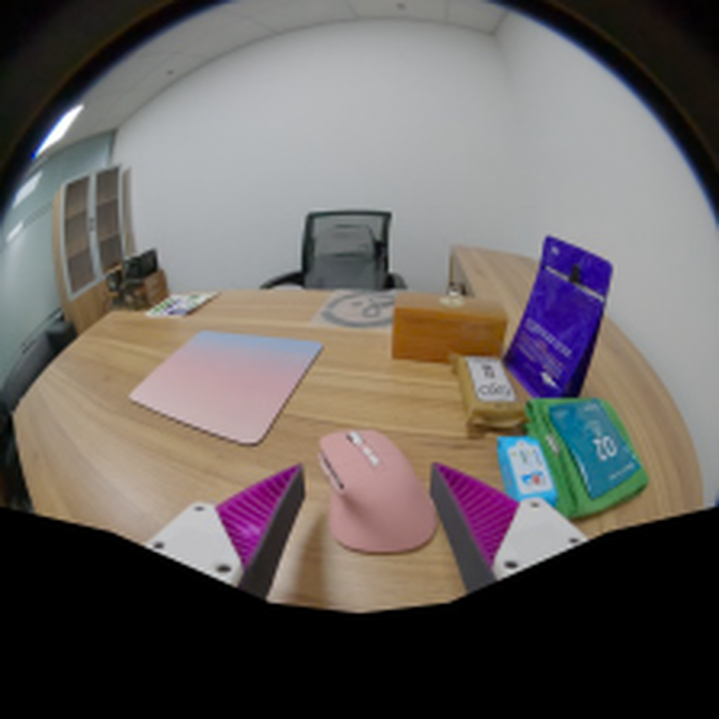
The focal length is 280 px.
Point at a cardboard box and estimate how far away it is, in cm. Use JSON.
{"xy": [450, 325], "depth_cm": 34.5}
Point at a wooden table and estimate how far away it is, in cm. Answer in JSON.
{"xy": [338, 393], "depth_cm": 33.0}
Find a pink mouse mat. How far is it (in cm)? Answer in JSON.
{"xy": [226, 380], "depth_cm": 34.9}
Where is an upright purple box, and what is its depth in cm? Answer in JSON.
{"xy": [566, 312], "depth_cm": 25.7}
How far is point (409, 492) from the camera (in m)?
0.187
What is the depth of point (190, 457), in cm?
23.9
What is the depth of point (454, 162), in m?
1.226
